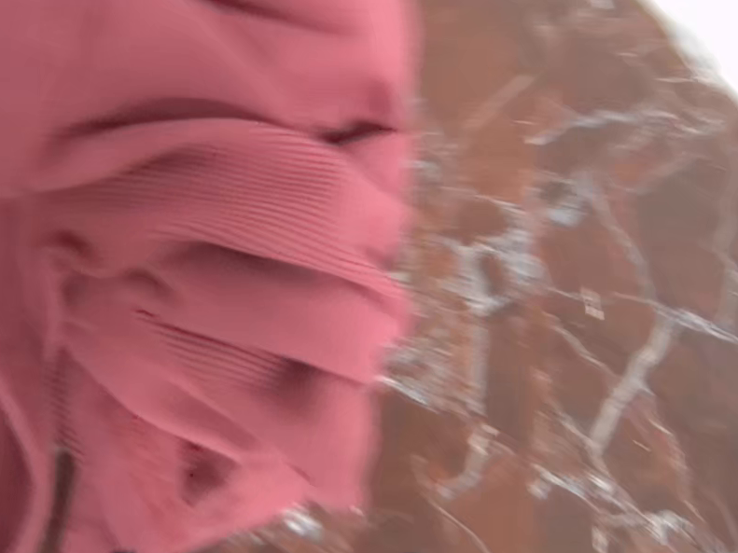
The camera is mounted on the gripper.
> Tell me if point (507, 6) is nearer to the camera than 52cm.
Yes
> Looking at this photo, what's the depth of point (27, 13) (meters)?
0.106
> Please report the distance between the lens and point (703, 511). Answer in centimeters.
32.9
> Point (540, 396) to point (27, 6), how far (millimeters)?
232
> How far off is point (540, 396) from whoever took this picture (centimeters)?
27.4
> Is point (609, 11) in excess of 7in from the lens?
Yes
